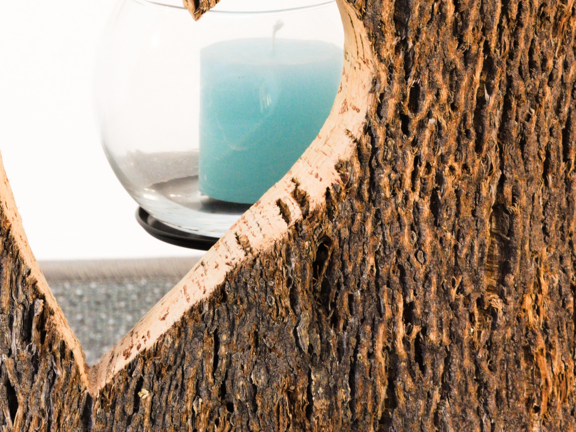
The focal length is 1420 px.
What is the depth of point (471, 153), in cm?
46.9
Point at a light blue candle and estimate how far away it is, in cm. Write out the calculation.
Pixel: (260, 110)
Edge pixels: (210, 195), (303, 41)
Span in the image = √((303 - 210)² + (195 - 41)²) = 180 px
Physical span ≈ 6.6 cm
Depth = focal length × physical span / span in the image = 1420 × 6.6 / 180 = 52.1 cm
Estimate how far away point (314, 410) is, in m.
0.478
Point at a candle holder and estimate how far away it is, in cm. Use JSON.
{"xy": [213, 95], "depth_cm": 52.0}
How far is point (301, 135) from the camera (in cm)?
51.8
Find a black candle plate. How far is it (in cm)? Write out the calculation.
Pixel: (172, 232)
Edge pixels: (135, 216), (209, 247)
Span in the image = √((209 - 135)² + (247 - 216)²) = 80 px
Physical span ≈ 3.1 cm
Depth = focal length × physical span / span in the image = 1420 × 3.1 / 80 = 55.0 cm
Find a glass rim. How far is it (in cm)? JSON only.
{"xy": [213, 9], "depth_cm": 53.5}
